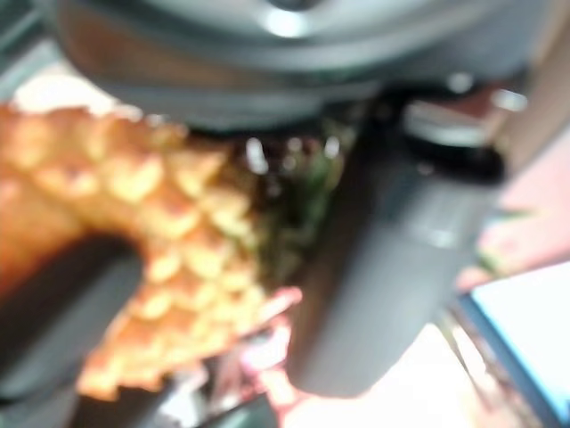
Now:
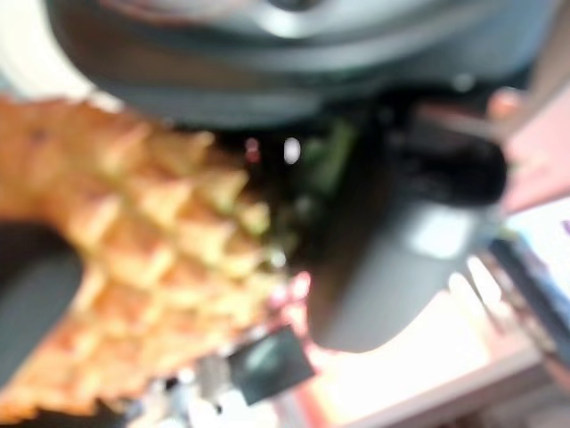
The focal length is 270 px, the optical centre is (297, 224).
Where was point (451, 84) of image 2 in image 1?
on the gripper
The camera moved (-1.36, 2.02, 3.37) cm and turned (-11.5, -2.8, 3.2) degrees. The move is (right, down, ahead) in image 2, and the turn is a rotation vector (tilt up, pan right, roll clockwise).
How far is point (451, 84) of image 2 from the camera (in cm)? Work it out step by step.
Match in image 1: it moves with the camera, so can't triangulate
Estimated depth ≈ 5.1 cm
